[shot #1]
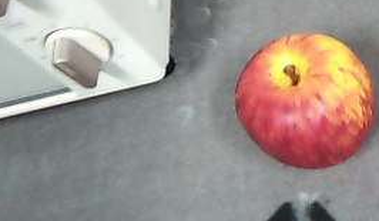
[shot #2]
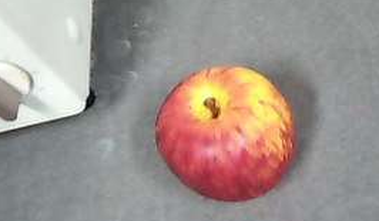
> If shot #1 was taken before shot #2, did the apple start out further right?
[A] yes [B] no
A
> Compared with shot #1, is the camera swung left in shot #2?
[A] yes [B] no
B
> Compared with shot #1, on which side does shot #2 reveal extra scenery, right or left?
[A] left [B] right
B
